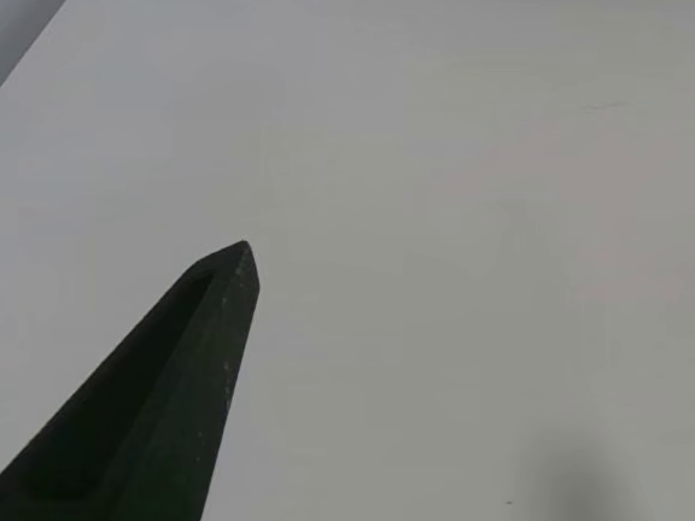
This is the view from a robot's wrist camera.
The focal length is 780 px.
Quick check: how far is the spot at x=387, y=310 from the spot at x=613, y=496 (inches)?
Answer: approx. 3.6 in
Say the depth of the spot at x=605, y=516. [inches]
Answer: approx. 7.0 in
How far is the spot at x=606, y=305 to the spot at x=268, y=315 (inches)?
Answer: approx. 4.1 in
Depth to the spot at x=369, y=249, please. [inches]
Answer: approx. 10.4 in
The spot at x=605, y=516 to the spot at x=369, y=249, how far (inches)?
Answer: approx. 4.8 in
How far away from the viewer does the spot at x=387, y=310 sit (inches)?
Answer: approx. 9.5 in
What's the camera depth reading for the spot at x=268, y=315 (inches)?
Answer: approx. 9.9 in
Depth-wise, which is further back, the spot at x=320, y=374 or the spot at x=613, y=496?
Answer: the spot at x=320, y=374
